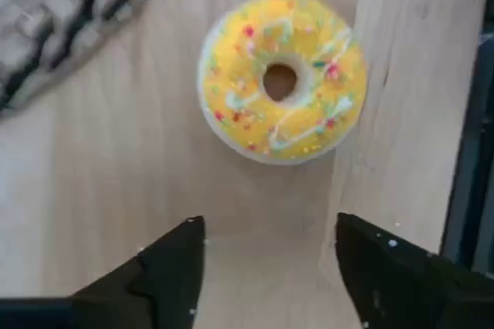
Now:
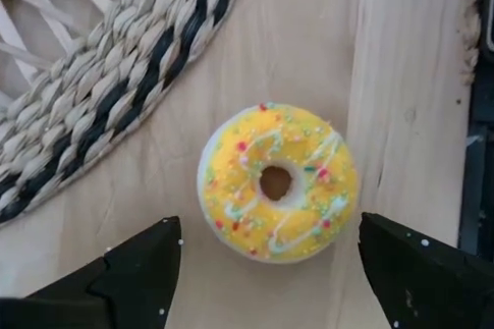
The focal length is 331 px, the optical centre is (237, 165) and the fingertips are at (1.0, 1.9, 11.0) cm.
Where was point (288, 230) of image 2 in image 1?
[290, 127]
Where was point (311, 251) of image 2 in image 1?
[312, 150]
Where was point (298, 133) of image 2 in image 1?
[310, 24]
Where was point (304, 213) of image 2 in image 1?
[308, 110]
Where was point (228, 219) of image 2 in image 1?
[229, 109]
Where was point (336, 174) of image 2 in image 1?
[346, 71]
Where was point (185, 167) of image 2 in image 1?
[182, 66]
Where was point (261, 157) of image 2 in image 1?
[268, 47]
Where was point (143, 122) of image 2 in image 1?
[135, 12]
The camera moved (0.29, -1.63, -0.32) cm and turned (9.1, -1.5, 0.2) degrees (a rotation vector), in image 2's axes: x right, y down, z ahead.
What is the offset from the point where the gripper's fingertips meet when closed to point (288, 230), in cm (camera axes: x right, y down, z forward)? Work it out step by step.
In image 1: (290, 127)
Lens distortion: small
With the camera's turn undone = (290, 127) rotated by (-9.1, 1.5, -0.2) degrees = (299, 179)
Parallax in y = 179 − 230 = -51 px
Pixels from centre = 179 − 165 = 14 px
Depth = (focal length × move down − pixels from centre × move ahead) / parallax = (331 × (-1.63) − 14 × (-0.32)) / (-51) = (-539.53 − (-4.48)) / (-51) = -535.05 / (-51) = 10.5 cm
Right of the camera = (x − centre x) × depth / focal length = (288 − 237) × 10.5 / 331 = 1.6 cm
Down from the camera = (y − centre y) × depth / focal length = (230 − 165) × 10.5 / 331 = 2.1 cm
From the fingertips = (right, down, depth) − fingertips = (1.6, 2.1, 10.5) − (1.0, 1.9, 11.0) = (0.6, 0.2, -0.5) cm
Would closing now pinch that exact spot? yes
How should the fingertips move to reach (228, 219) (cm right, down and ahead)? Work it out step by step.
In image 1: (229, 109)
Lens distortion: small
With the camera's turn undone = (229, 109) rotated by (-9.1, 1.5, -0.2) degrees = (238, 162)
Parallax in y = 162 − 219 = -57 px
Pixels from centre = 162 − 165 = -3 px
Depth = (focal length × move down − pixels from centre × move ahead) / parallax = (331 × (-1.63) − (-3) × (-0.32)) / (-57) = (-539.53 − 0.96) / (-57) = -540.49 / (-57) = 9.5 cm
Right of the camera = (x − centre x) × depth / focal length = (228 − 237) × 9.5 / 331 = -0.3 cm
Down from the camera = (y − centre y) × depth / focal length = (219 − 165) × 9.5 / 331 = 1.5 cm
From the fingertips = (right, down, depth) − fingertips = (-0.3, 1.5, 9.5) − (1.0, 1.9, 11.0) = (-1.3, -0.4, -1.5) cm
Would closing now pinch that exact spot? yes
